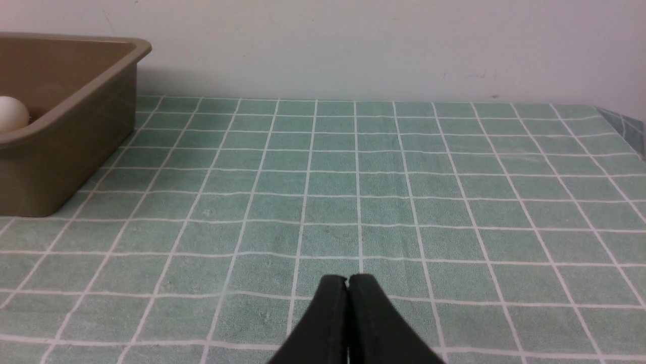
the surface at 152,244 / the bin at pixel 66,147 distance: 11 cm
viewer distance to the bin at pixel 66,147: 38 cm
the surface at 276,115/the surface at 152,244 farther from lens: The surface at 276,115
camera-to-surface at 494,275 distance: 34 cm
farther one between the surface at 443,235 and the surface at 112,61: The surface at 112,61
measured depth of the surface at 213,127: 53 cm
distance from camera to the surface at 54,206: 39 cm
